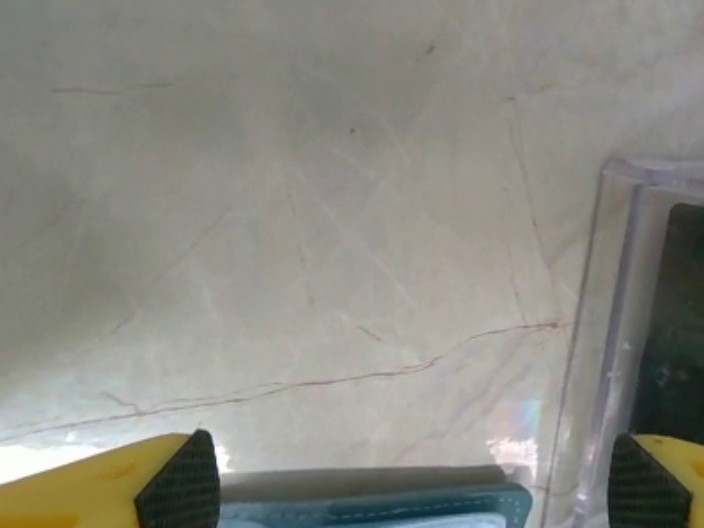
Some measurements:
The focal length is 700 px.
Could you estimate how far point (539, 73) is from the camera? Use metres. 0.142 m
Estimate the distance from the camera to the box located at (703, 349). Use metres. 0.173 m
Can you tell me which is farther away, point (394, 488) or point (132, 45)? point (394, 488)
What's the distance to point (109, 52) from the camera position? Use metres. 0.102 m
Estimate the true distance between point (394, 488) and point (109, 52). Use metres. 0.107 m
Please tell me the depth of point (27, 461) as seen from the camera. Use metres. 0.116 m
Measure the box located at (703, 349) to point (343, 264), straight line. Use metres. 0.102 m
